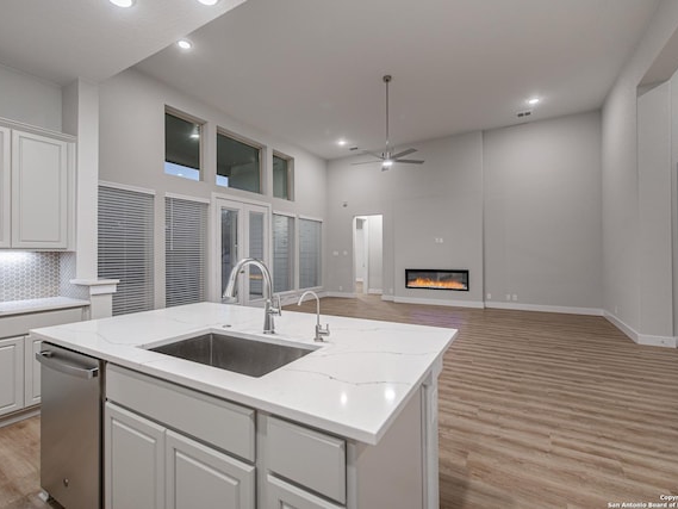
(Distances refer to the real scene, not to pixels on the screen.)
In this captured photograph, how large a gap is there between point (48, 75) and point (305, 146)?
5.47 metres

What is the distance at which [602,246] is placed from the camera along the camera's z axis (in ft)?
21.3

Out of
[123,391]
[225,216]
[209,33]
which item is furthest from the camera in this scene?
[225,216]

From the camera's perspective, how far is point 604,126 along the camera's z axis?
612 centimetres

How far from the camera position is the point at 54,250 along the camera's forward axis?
10.2 ft

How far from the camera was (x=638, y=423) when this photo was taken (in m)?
2.48

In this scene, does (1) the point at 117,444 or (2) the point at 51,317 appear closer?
(1) the point at 117,444

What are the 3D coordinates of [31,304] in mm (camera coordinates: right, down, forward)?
(-2700, 439, 2782)

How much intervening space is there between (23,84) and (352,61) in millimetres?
3704

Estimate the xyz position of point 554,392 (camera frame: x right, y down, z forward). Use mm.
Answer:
(1944, 1250, 3024)

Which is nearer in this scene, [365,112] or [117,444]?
[117,444]

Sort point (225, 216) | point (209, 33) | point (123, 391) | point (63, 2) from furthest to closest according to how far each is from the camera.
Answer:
point (225, 216) > point (209, 33) > point (63, 2) > point (123, 391)

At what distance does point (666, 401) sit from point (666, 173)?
3.01 m

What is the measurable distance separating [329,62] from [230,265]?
380cm

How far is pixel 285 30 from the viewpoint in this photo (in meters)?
3.84

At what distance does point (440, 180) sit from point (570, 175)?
2520 mm

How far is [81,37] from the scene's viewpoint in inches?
105

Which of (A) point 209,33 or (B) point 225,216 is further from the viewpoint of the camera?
(B) point 225,216

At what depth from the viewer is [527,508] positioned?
5.56 ft

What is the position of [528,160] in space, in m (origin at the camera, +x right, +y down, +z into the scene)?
(4.01, -2.00, 7.08)

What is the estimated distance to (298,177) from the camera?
27.1 ft

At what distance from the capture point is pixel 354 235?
29.9 feet

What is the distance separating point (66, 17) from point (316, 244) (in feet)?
22.8
